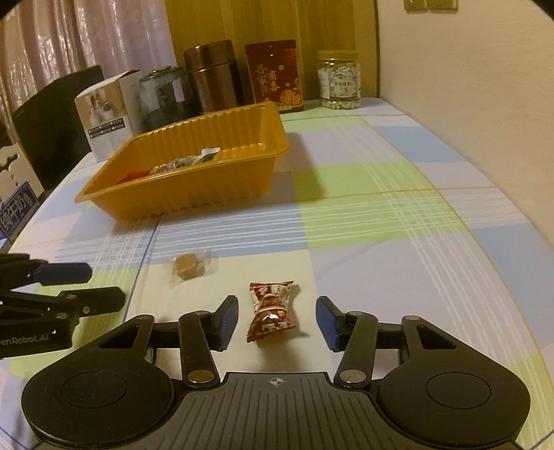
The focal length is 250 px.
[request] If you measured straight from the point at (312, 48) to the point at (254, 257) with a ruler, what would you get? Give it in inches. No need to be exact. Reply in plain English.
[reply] 22 inches or so.
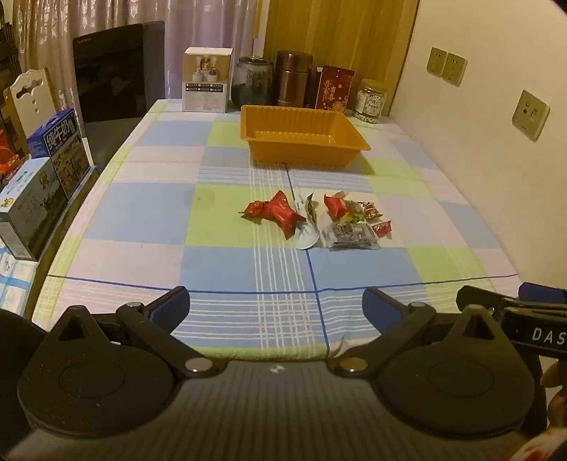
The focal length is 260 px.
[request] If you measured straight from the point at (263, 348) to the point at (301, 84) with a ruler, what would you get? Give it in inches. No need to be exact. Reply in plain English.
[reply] 29 inches or so.
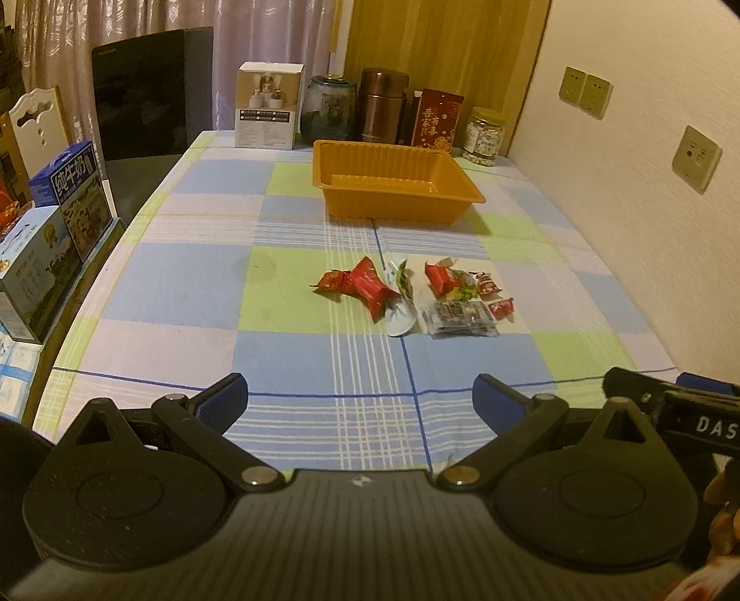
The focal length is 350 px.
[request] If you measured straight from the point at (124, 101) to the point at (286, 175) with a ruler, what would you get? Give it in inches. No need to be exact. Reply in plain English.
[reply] 25 inches or so.
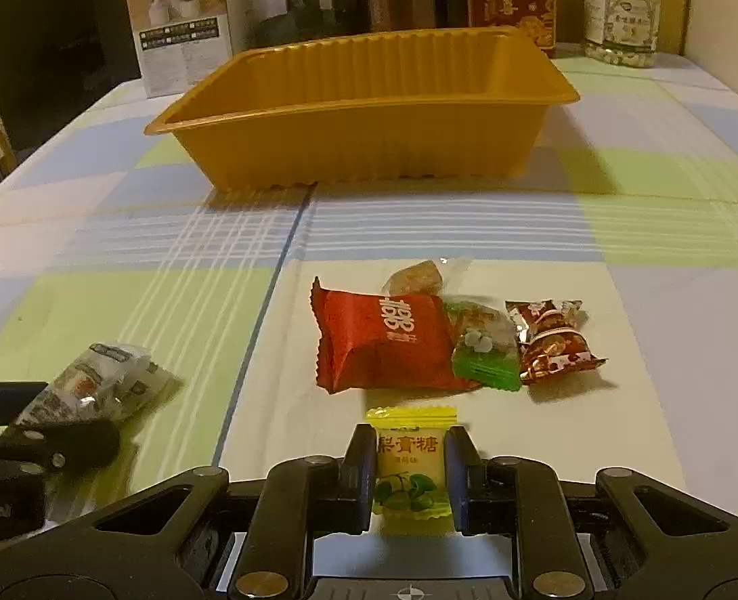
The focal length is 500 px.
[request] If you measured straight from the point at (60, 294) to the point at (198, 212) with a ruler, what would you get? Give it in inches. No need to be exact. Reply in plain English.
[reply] 4 inches or so.
